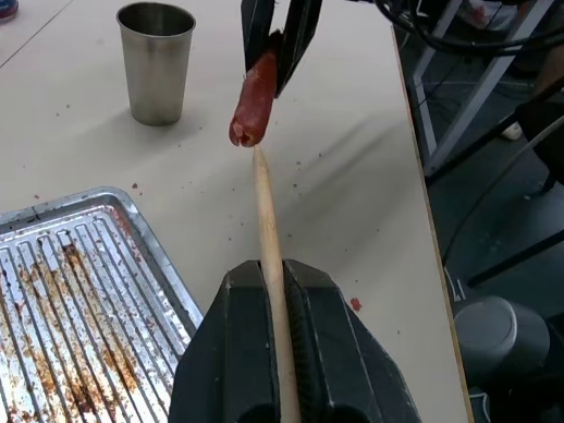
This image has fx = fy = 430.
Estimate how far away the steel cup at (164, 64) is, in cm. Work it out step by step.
Physical span ≈ 5.1 cm
Edges: (124, 64), (187, 64)
Span in pixels = 187 - 124 = 63 px
Distance = focal length * physical span / span in pixels = 430 * 5.1 / 63 = 34.8 cm
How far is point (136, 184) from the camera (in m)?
0.331
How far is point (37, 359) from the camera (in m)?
0.227
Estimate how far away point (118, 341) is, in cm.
24.0
